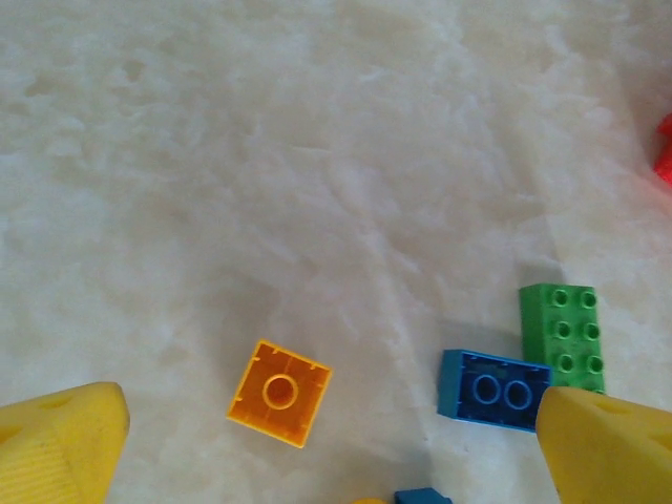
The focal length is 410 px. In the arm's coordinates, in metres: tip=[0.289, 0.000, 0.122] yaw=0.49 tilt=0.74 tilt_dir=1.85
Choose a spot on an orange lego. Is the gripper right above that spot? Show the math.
Orange lego: at (276, 401)
Spot straight below the gripper: (297, 389)
Gap right in the picture ≈ -0.008 m
Gap up in the picture ≈ -0.005 m
Picture right, in the arm's axes = (cos(yaw), sin(yaw)) = (cos(0.49), sin(0.49)) = (0.882, 0.471)
Picture up, in the arm's axes = (-sin(yaw), cos(yaw)) = (-0.471, 0.882)
Move = gap right × picture right + gap up × picture up = -0.008 × (0.882, 0.471) + (-0.005) × (-0.471, 0.882) = (-0.005, -0.008) m
New position = tip + move = (0.289, 0.000) + (-0.005, -0.008) = (0.284, -0.008) m
Length of the move = √((-0.005)² + (-0.008)²) = 0.009 m
Lined up (within 0.02 m)? 0.009 < 0.02, so yes
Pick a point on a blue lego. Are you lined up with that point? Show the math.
Blue lego: at (484, 389)
Spot straight below the gripper: (297, 389)
Gap right in the picture ≈ 0.091 m
Gap up in the picture ≈ -0.001 m
Picture right, in the arm's axes = (cos(yaw), sin(yaw)) = (cos(0.49), sin(0.49)) = (0.882, 0.471)
Picture up, in the arm's axes = (-sin(yaw), cos(yaw)) = (-0.471, 0.882)
Move = gap right × picture right + gap up × picture up = 0.091 × (0.882, 0.471) + (-0.001) × (-0.471, 0.882) = (0.081, 0.042) m
New position = tip + move = (0.289, 0.000) + (0.081, 0.042) = (0.370, 0.042) m
Length of the move = √(0.081² + 0.042²) = 0.091 m
Lined up (within 0.02 m)? 0.091 ≥ 0.02, so no
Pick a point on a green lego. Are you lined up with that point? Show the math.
Green lego: at (559, 314)
Spot straight below the gripper: (297, 389)
Gap right in the picture ≈ 0.133 m
Gap up in the picture ≈ 0.035 m
Picture right, in the arm's axes = (cos(yaw), sin(yaw)) = (cos(0.49), sin(0.49)) = (0.882, 0.471)
Picture up, in the arm's axes = (-sin(yaw), cos(yaw)) = (-0.471, 0.882)
Move = gap right × picture right + gap up × picture up = 0.133 × (0.882, 0.471) + 0.035 × (-0.471, 0.882) = (0.101, 0.094) m
New position = tip + move = (0.289, 0.000) + (0.101, 0.094) = (0.390, 0.094) m
Length of the move = √(0.101² + 0.094²) = 0.138 m
Lined up (within 0.02 m)? 0.138 ≥ 0.02, so no
